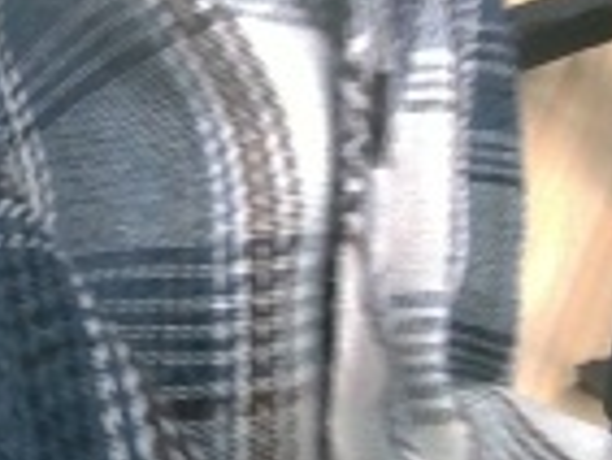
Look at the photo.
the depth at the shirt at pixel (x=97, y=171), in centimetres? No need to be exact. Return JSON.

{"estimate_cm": 10}

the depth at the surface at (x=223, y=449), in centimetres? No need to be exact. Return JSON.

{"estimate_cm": 9}

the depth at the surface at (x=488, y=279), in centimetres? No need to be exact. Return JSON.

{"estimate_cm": 15}

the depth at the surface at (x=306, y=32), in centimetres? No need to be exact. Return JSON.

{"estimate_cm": 10}

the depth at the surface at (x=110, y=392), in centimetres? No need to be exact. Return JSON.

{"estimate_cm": 7}

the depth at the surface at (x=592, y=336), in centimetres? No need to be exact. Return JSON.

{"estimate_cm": 27}

